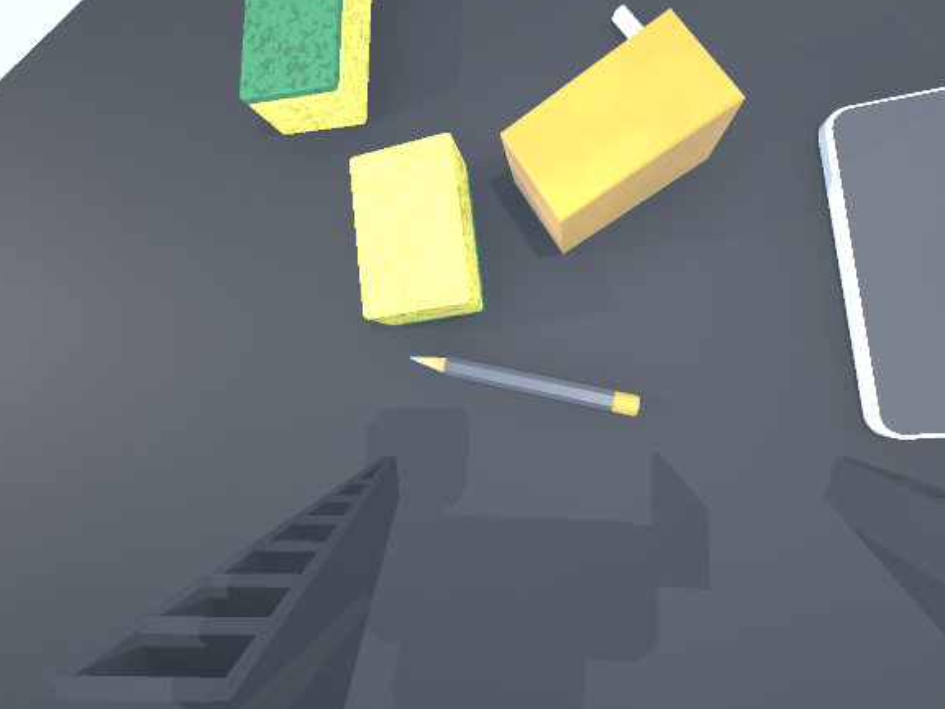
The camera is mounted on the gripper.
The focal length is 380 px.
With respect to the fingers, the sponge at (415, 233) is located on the left.
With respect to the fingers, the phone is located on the right.
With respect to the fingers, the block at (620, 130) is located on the right.
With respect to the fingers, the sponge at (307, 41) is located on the left.
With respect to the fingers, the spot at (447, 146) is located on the left.
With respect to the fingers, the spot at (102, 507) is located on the left.
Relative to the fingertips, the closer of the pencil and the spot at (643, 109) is the pencil.
